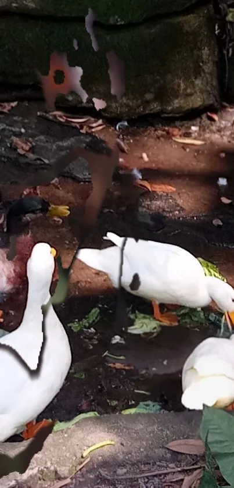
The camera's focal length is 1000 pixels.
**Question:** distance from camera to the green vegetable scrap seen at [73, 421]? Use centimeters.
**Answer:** Around 238.7 cm

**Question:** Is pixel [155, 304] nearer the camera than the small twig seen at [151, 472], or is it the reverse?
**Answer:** The small twig seen at [151, 472]

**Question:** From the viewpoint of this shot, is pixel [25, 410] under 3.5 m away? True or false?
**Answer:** True

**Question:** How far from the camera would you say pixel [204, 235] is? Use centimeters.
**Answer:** Around 345.6 cm

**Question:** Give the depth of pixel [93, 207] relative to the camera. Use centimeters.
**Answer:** Around 303.8 cm

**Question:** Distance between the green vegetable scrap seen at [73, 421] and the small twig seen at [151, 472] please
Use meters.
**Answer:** Around 0.263 m

